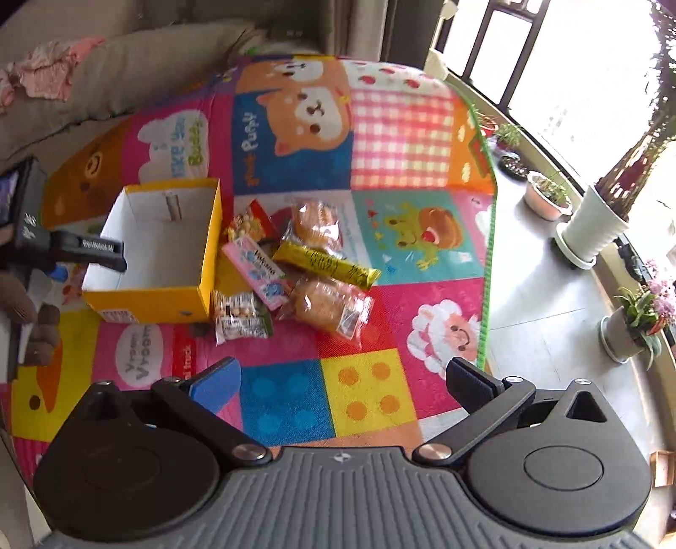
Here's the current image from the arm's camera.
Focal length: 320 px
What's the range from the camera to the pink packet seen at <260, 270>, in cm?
~39.8 cm
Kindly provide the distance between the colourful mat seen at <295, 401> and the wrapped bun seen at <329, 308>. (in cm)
~11.4 cm
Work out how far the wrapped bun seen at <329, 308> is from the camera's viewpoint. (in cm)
~36.5 cm
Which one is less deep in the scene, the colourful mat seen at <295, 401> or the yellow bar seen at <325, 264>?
the colourful mat
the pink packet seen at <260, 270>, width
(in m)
~0.044 m
